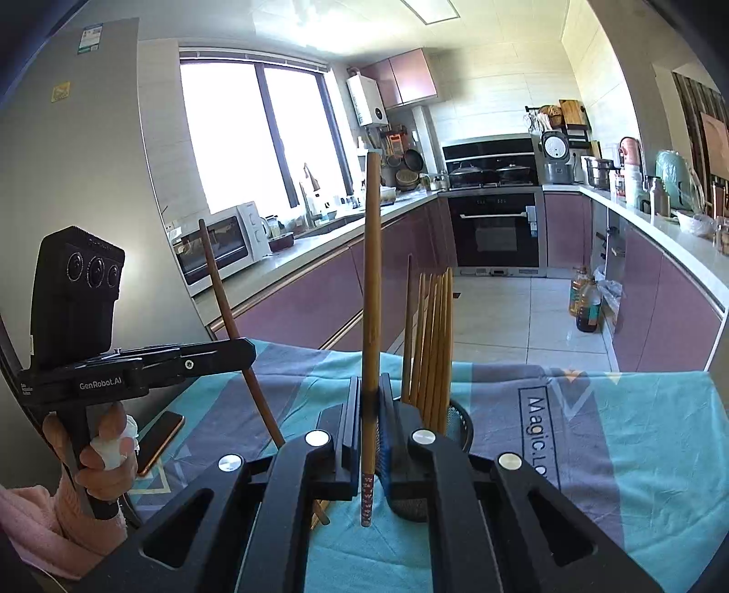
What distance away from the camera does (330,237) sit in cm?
118.1

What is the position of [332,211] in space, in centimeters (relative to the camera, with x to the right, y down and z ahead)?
(-24.8, -75.5, 190.8)

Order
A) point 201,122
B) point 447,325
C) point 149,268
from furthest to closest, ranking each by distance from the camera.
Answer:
point 201,122
point 149,268
point 447,325

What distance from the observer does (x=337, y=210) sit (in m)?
1.957

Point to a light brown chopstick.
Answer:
(371,274)

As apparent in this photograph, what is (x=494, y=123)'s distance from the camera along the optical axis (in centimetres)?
202.9

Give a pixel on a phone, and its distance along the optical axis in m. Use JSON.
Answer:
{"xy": [159, 440], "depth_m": 0.362}

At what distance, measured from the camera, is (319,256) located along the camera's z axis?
3.573 feet

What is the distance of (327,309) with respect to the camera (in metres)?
1.133

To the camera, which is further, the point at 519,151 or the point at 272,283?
the point at 519,151

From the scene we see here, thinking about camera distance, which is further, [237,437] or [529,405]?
[237,437]

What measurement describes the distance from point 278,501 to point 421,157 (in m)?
3.090

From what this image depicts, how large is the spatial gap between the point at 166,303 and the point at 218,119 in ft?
4.671

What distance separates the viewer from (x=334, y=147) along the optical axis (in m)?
2.186

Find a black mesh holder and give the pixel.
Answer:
(460, 422)

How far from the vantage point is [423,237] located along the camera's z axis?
6.643 feet

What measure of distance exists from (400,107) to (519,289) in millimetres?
2084

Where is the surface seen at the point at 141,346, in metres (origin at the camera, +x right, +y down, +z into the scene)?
(-0.487, 0.065, 0.459)

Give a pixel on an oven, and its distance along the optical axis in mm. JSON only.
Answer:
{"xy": [495, 232], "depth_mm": 2128}

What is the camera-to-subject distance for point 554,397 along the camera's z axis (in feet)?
0.928

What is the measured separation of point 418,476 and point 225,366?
12.5cm
